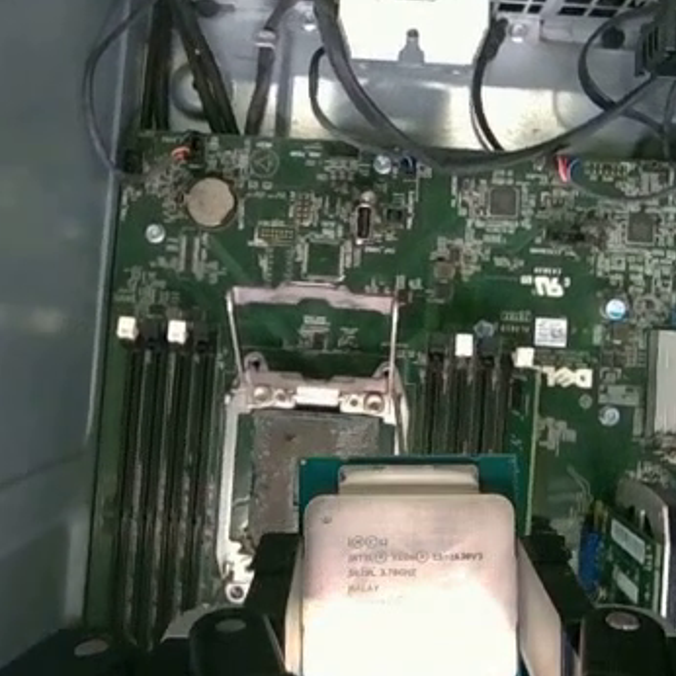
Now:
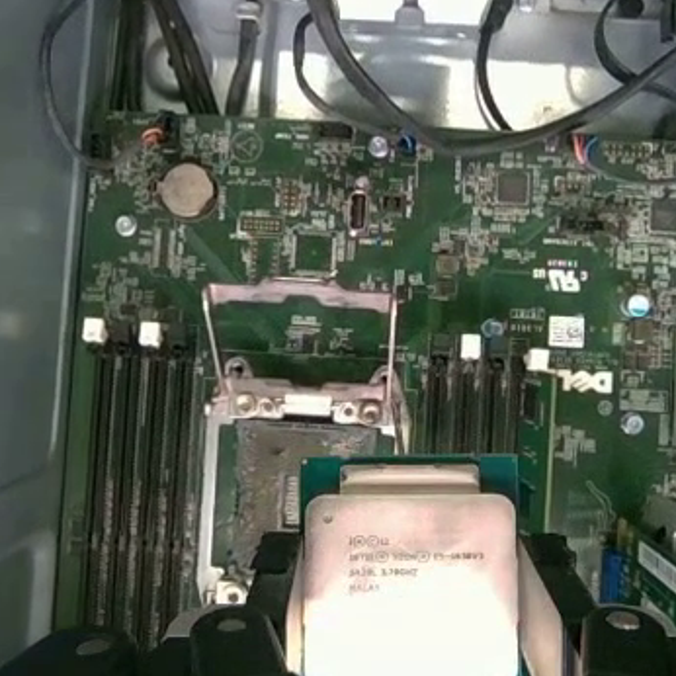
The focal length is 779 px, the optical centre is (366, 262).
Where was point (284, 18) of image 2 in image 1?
[298, 46]
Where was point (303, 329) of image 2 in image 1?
[314, 328]
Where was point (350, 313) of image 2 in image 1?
[356, 314]
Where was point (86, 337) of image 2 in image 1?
[120, 333]
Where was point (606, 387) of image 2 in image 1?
[586, 383]
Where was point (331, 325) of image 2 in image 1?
[338, 324]
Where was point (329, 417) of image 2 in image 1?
[336, 407]
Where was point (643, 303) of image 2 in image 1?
[620, 307]
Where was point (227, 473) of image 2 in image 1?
[245, 457]
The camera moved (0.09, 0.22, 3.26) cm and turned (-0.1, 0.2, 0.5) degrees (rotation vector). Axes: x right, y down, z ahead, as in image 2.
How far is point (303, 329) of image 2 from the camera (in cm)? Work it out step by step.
In image 1: (314, 328)
Lens distortion: small
Without the rotation = (314, 328) rotated by (0.1, -0.2, -0.5) degrees = (312, 327)
Parallax in x = 312 - 303 = 9 px, too small to triangulate
Estimated depth ≈ 29.1 cm
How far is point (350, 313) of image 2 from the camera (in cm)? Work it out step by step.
In image 1: (356, 314)
Lens distortion: small
Without the rotation = (356, 314) rotated by (0.1, -0.2, -0.5) degrees = (354, 313)
Parallax in x = 354 - 350 = 4 px, too small to triangulate
Estimated depth ≈ 29.2 cm
